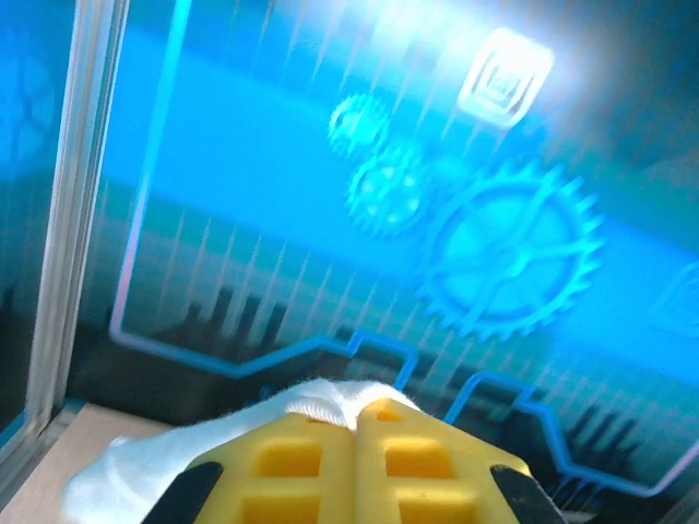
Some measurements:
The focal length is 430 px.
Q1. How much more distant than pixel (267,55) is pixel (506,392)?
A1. It's 21.3 cm farther away.

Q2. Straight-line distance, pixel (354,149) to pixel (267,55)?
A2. Just about 15.9 cm.

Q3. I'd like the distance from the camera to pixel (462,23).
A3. Roughly 51.7 cm from the viewpoint.

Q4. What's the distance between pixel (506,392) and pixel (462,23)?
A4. I get 58.1 cm.

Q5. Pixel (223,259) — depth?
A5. That's 63.0 cm.

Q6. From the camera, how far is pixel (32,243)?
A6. 53.6 cm from the camera.

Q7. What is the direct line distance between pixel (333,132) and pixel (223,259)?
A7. About 24.5 cm, straight-line.

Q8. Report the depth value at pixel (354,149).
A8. About 57.4 cm from the camera.

